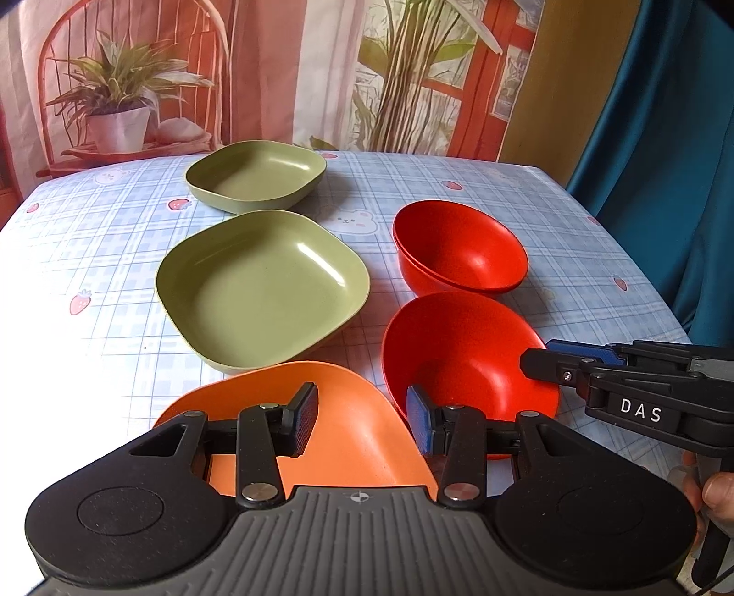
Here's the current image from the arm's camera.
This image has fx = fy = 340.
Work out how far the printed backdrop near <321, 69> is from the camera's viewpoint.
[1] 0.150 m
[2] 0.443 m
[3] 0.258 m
2
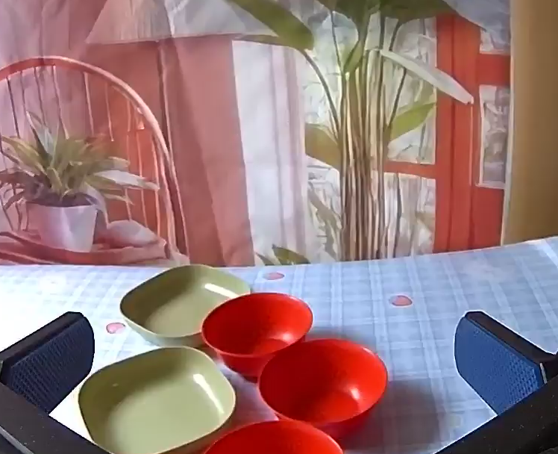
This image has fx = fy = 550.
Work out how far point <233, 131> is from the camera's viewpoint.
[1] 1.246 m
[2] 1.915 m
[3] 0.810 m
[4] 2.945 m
3
